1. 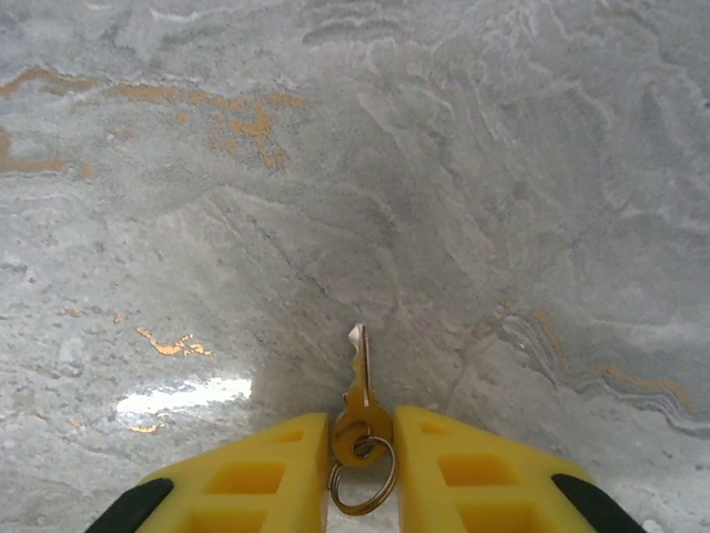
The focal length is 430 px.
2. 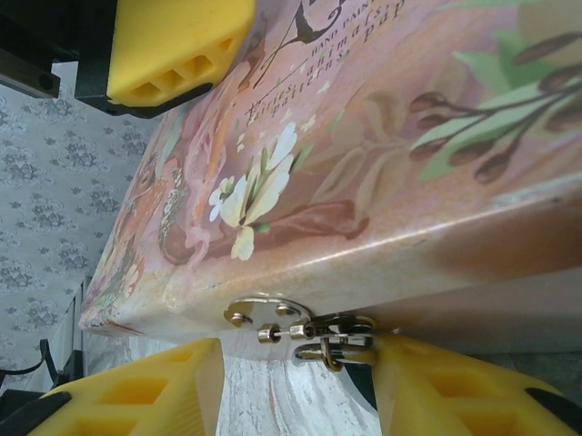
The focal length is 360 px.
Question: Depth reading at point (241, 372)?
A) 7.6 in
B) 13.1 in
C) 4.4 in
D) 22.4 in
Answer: A

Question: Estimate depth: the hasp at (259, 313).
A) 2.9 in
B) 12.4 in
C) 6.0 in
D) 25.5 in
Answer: A

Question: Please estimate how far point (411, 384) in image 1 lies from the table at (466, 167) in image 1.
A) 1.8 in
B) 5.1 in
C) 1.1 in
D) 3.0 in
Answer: A

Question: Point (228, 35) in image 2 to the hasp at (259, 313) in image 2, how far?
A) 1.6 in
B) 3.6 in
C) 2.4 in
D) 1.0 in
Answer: B

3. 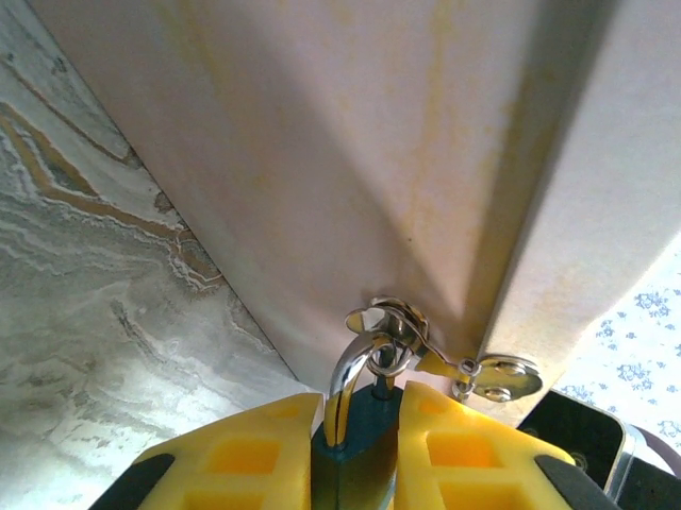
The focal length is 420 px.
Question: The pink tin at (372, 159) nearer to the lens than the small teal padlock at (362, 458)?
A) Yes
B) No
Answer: A

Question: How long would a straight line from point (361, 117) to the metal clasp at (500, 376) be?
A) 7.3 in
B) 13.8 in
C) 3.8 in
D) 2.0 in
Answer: D

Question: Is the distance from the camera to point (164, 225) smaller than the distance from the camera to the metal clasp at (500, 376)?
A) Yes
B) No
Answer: B

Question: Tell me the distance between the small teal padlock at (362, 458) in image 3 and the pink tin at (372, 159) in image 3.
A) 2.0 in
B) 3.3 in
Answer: A

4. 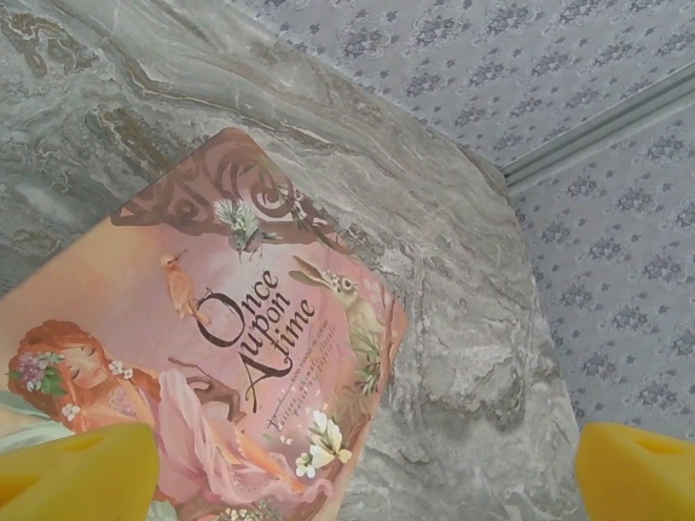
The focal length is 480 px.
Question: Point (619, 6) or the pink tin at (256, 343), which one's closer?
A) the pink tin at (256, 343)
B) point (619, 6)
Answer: A

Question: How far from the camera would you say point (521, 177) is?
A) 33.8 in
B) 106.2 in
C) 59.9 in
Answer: A

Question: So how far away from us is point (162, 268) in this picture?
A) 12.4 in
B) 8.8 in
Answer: B

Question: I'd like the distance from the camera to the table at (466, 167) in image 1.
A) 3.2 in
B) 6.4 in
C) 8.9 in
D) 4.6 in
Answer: A

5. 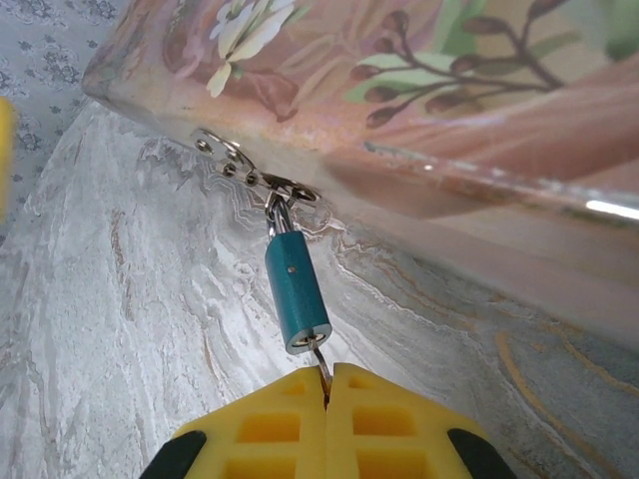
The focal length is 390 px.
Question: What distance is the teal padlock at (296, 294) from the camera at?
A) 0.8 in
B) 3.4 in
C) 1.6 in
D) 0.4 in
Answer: B

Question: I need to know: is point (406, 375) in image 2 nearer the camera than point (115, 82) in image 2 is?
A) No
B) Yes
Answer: B

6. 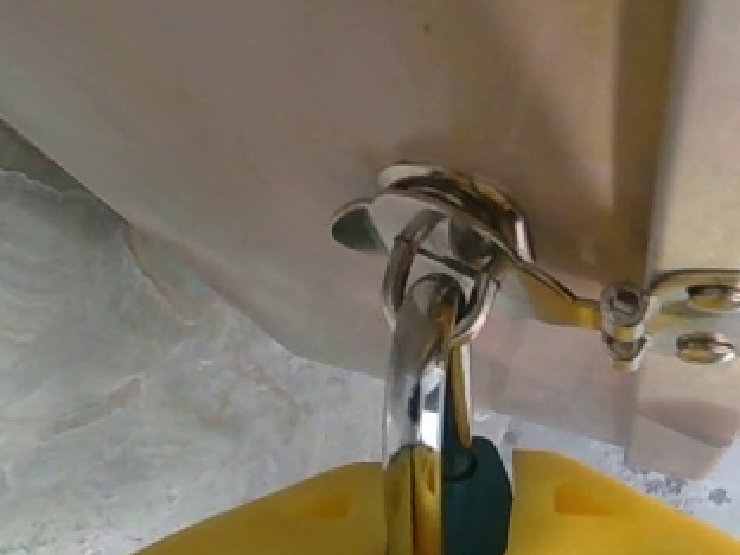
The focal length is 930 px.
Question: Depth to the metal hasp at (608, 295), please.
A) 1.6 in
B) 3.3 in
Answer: B

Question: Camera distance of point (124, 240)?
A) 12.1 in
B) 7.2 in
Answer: B

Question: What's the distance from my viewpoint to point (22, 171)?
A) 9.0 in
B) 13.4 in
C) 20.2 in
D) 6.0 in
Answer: D

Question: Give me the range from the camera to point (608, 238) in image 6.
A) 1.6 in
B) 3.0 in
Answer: B

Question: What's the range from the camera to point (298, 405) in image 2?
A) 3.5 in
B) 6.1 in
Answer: B

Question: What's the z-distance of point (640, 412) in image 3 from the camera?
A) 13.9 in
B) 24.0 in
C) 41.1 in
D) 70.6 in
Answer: B

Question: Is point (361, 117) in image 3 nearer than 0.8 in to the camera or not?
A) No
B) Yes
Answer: A

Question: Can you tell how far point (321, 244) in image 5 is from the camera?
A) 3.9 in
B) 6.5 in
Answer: B

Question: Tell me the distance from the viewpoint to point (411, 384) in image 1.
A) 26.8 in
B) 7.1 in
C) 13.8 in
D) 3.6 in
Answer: D

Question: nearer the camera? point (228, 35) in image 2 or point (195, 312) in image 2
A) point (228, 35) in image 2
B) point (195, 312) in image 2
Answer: B

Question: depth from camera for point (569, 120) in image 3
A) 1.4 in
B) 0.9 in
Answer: A

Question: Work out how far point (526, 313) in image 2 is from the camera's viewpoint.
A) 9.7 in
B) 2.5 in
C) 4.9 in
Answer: B

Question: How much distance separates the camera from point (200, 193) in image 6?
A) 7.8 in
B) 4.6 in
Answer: B

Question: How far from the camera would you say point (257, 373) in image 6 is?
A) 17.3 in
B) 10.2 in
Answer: B

